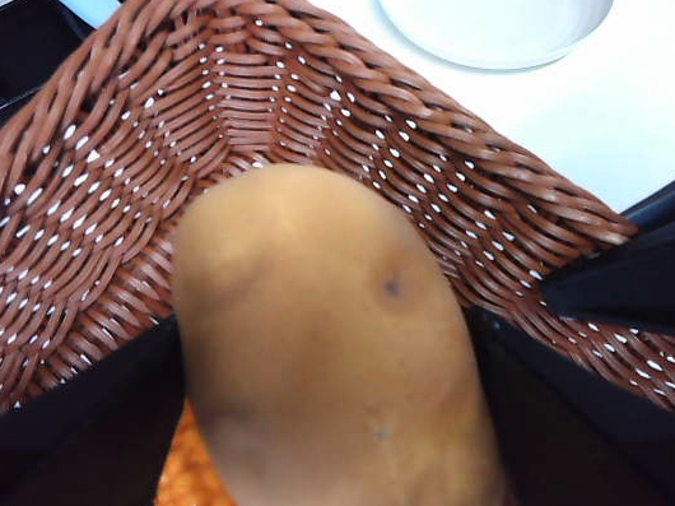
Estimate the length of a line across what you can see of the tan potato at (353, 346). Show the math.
Actual size ≈ 5.3 cm
Opposite edges: (187, 383), (465, 322)
Apparent size = √((465 - 187)² + (383 - 322)²) = 285 px
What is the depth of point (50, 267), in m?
0.247
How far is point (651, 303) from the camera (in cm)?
15.8
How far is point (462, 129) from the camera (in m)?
0.198
